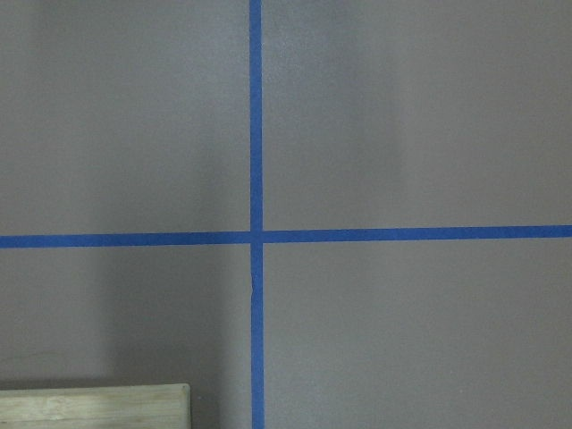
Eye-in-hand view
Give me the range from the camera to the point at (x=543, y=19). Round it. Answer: 35 centimeters.
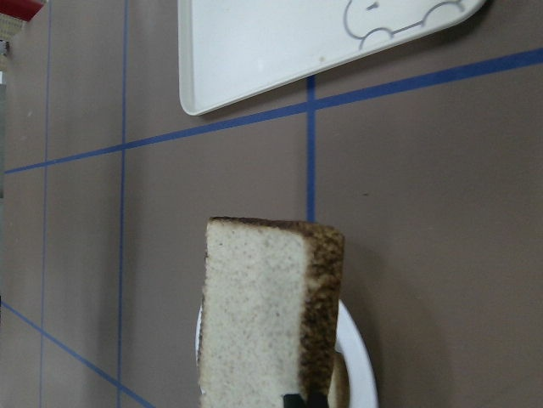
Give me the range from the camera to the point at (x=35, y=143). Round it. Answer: 101 centimeters.
